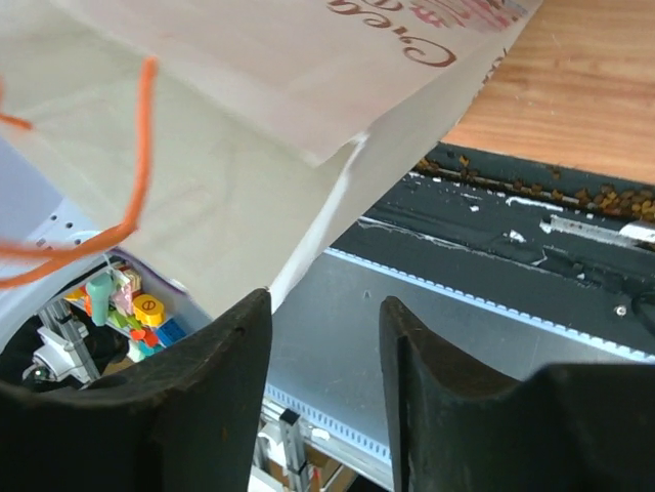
**How far off is the spot at pixel (400,320) from whoever took this picture (m)?**
0.108

**Tell me which of the spot at pixel (522,256) and the spot at pixel (444,318) sits nearer to the lens.**
spot at pixel (522,256)

**Now find how far the spot at pixel (400,320) is from the spot at pixel (522,256). I need it in m.**
0.327

**How far away does the spot at pixel (183,450) sit from the point where this was shot (m)?**
0.067

**How much distance separates the camera from the spot at pixel (358,341) (m)?**
0.585

